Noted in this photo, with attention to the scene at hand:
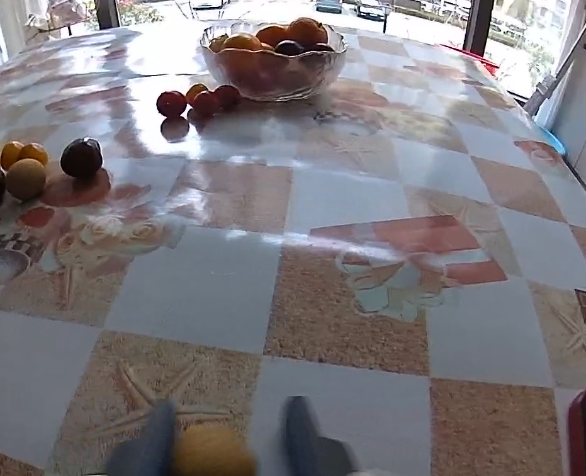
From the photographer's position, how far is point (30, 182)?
7.68 inches

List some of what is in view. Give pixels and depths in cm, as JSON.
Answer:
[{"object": "small yellow fruit", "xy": [214, 465], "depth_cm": 8.7}]

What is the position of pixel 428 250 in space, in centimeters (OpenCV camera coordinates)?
(7.0, 0.4, 19.0)

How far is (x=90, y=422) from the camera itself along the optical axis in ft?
0.363

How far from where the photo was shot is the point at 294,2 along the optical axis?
3329 millimetres

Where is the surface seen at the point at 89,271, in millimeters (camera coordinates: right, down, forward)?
(-94, 13, 162)

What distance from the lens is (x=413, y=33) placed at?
2.689 m

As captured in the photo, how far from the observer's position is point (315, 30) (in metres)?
0.316

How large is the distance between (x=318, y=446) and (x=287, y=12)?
12.678ft

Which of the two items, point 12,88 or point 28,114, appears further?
point 12,88

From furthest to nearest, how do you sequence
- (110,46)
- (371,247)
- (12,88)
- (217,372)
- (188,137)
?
1. (110,46)
2. (12,88)
3. (188,137)
4. (371,247)
5. (217,372)

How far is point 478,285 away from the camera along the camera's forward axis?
0.176 m

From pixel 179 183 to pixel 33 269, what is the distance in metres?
0.094

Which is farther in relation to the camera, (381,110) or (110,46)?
(110,46)

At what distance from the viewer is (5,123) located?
296mm

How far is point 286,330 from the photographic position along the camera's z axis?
148mm

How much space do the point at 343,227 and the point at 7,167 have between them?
0.756 ft

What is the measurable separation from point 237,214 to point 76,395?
11.7cm
